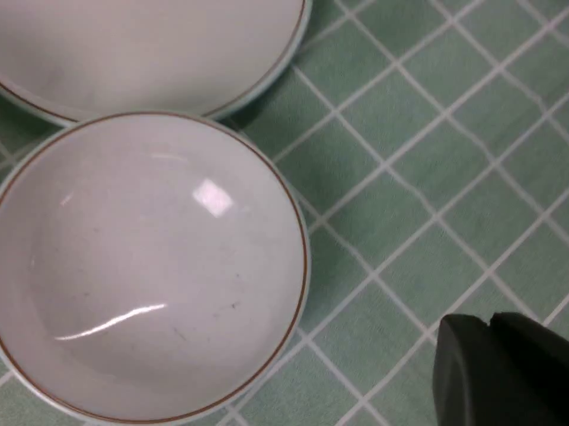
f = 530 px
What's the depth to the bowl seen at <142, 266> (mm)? Around 259 millimetres.
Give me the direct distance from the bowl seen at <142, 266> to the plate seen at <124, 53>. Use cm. Around 11.1 centimetres.
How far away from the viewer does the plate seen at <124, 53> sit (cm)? Around 27.7 centimetres.
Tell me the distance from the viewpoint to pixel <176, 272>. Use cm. Around 26.2 centimetres.
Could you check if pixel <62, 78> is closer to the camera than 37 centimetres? Yes.
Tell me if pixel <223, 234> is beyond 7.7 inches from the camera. Yes.
